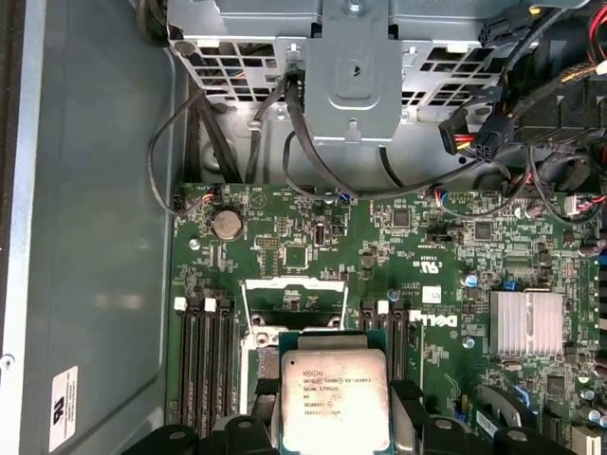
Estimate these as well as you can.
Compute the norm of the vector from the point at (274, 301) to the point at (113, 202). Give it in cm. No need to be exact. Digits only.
12

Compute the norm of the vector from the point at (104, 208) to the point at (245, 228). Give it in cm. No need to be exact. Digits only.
10

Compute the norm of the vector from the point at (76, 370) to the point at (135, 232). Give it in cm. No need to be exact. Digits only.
8

